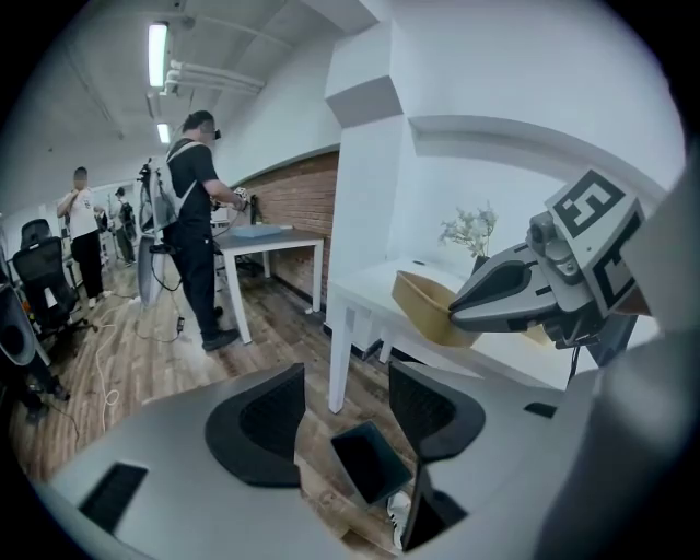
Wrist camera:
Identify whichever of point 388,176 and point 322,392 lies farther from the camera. point 322,392
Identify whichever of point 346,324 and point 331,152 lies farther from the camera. point 331,152
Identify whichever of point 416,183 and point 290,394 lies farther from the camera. point 416,183
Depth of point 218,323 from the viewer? around 49.9 inches
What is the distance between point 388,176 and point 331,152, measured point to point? around 29.1 inches
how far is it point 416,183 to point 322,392 around 51.9 inches
